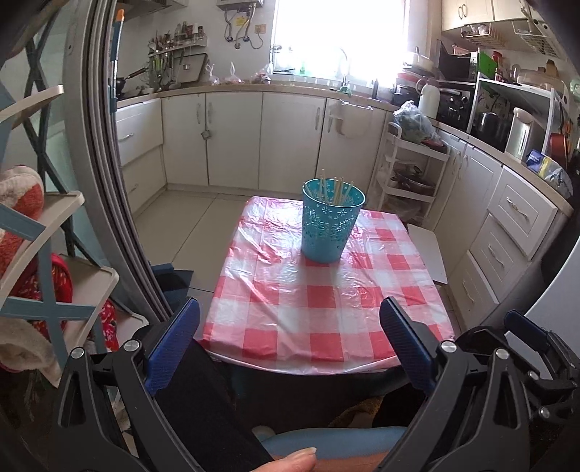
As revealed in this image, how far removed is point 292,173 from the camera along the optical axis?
4.620ft

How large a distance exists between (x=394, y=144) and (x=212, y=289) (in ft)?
3.762

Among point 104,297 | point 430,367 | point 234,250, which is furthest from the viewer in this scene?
point 234,250

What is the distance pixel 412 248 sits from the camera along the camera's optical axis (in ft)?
1.886

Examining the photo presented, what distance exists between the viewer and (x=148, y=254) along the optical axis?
3.365 ft

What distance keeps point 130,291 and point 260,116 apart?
1.149m

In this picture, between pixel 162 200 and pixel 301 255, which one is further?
pixel 162 200

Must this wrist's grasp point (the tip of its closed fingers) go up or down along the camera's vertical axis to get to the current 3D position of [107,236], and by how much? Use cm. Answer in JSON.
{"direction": "up", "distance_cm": 3.3}

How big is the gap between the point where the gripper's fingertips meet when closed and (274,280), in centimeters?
32.7

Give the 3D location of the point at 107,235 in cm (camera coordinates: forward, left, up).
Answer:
(35.1, 37.4, 0.0)

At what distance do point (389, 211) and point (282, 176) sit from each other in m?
0.717

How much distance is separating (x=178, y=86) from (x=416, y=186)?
1802 millimetres

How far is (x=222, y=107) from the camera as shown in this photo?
1.164m

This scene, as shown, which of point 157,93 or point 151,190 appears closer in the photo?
point 157,93

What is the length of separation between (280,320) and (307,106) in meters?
1.183

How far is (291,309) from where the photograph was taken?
396mm

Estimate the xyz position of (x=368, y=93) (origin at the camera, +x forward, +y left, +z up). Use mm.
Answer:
(1470, -656, 1166)

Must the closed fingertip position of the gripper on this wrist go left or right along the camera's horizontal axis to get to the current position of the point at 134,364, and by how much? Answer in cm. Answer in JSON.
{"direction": "left", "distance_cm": 5.3}

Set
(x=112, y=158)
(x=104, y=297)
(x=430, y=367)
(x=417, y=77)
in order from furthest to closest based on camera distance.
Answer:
1. (x=417, y=77)
2. (x=112, y=158)
3. (x=104, y=297)
4. (x=430, y=367)

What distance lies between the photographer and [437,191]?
1.113 meters

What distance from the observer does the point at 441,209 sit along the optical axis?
1.080 m

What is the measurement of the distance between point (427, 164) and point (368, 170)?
0.419 metres

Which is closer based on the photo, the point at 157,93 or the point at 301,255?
the point at 301,255

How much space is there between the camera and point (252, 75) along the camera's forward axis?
1.421 m

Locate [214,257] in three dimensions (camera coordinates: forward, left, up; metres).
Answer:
(1.081, 0.376, -0.109)

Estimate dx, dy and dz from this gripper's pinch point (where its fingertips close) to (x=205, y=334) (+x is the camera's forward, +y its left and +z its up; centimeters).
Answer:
(19.9, 13.8, -12.9)

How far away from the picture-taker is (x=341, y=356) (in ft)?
1.063
